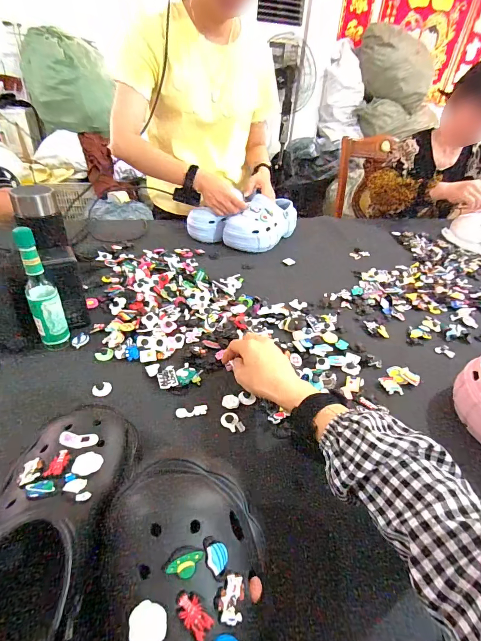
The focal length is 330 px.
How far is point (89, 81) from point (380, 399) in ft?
8.811

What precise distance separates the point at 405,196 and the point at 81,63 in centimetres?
228.4

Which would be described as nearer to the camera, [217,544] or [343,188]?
[217,544]

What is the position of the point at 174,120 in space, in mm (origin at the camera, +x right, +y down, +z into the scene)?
(-169, -510, 846)

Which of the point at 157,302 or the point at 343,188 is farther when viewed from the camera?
the point at 343,188

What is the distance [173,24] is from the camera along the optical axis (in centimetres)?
75.6

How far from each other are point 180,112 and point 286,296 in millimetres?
558

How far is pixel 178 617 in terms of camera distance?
20.9 centimetres

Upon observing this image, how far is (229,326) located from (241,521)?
356 mm

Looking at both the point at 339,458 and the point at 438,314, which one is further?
the point at 438,314

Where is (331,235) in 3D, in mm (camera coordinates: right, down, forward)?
(273, -253, 990)

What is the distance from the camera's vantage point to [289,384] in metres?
0.386

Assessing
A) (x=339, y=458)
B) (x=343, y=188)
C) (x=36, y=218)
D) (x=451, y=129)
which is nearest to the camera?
(x=339, y=458)

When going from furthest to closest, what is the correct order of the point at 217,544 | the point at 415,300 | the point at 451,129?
the point at 451,129
the point at 415,300
the point at 217,544

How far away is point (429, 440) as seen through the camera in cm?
28.9

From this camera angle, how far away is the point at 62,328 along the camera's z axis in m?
0.510

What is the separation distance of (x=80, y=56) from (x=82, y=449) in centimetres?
279.0

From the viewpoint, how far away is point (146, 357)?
515 mm

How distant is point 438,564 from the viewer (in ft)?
0.761

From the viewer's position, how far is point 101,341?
0.536 metres

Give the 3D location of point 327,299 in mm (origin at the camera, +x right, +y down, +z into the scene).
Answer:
(183, -45, 694)

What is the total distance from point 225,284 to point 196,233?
0.238 meters

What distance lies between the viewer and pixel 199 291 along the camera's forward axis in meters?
0.643
